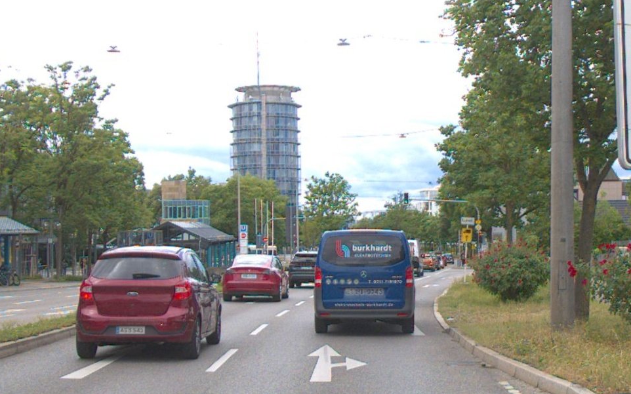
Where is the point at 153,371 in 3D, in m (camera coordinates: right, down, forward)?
(-2.01, 2.07, 13.14)

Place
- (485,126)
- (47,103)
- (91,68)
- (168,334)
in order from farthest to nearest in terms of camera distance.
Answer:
(47,103) → (91,68) → (485,126) → (168,334)

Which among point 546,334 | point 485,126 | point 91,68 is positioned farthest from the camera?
point 91,68

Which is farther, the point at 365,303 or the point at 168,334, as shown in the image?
the point at 365,303

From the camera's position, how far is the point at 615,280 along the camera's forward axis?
1427 cm

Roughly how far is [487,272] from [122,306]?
15.6 metres

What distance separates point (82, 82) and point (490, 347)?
2402 inches

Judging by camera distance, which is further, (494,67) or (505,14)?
(494,67)

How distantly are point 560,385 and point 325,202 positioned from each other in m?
69.1

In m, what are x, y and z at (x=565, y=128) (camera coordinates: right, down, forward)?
(3.88, -1.01, 16.35)

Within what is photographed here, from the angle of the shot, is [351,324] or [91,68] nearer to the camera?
[351,324]

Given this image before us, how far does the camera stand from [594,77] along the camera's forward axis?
16060 millimetres

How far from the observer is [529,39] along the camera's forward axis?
57.5 feet

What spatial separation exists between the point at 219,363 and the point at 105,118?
62350 mm

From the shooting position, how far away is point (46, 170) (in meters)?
76.3

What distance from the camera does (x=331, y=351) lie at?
15721mm

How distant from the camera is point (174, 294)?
45.2ft

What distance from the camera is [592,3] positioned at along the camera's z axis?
16.9 m

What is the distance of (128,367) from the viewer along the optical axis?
13.7 m

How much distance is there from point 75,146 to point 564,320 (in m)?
59.6

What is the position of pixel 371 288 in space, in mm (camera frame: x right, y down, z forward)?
(1004, 1560, 18853)

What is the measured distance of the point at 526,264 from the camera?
27255 mm

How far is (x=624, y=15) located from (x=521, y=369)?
160 inches
